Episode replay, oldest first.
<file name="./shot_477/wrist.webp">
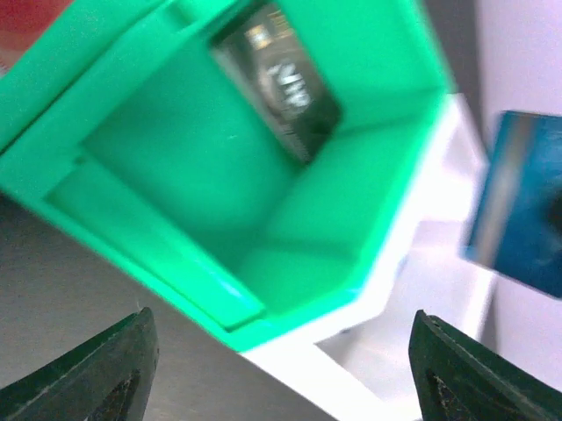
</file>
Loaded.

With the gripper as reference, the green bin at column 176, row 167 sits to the left.
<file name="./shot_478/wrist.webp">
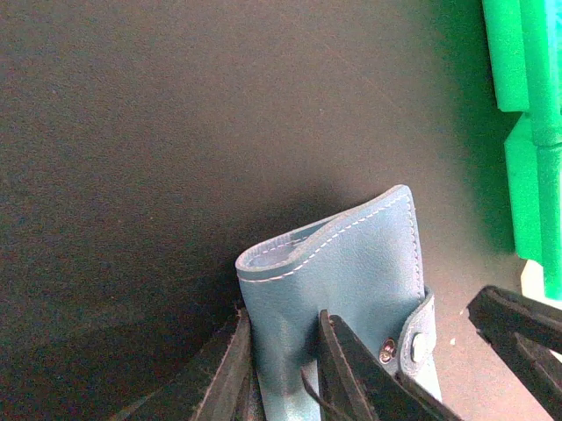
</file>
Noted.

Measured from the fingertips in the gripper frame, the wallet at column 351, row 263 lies 19 millimetres to the right, 17 millimetres up and 9 millimetres forward.
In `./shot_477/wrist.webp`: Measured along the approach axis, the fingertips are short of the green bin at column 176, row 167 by 89 millimetres.
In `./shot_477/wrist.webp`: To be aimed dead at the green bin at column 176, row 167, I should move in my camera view up.
